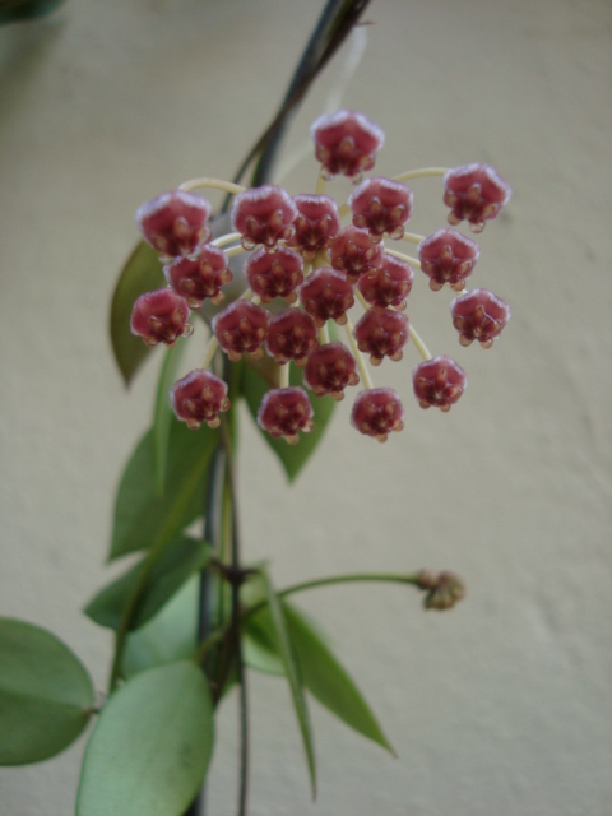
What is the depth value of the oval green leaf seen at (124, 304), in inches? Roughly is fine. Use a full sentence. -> The camera sees the oval green leaf seen at (124, 304) at a depth of 9 inches.
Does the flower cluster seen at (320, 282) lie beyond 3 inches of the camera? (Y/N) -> Y.
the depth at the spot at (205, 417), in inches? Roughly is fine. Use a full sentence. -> The camera is separated from the spot at (205, 417) by 8 inches.
